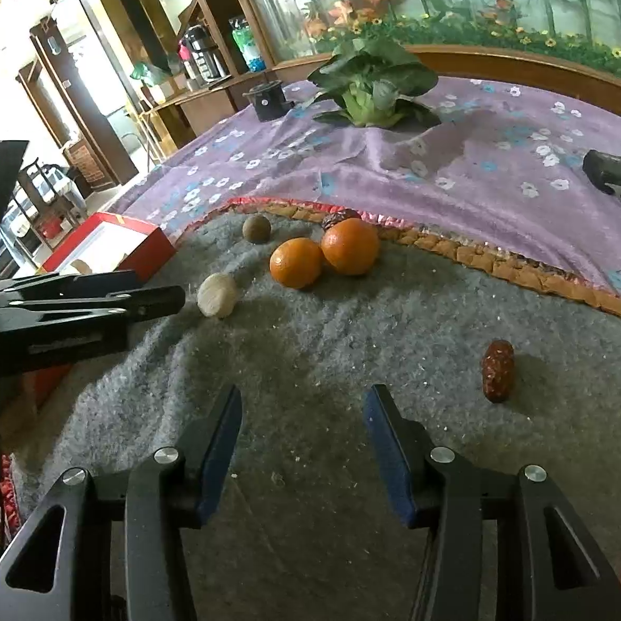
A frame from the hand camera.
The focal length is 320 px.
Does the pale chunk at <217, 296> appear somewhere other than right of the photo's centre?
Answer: Yes
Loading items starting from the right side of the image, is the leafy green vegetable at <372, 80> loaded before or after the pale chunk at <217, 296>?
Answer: Before
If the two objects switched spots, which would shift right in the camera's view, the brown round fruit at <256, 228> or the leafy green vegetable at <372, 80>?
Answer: The brown round fruit
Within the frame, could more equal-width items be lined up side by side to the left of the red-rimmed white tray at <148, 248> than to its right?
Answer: No
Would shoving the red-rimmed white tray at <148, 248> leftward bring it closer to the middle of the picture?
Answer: No
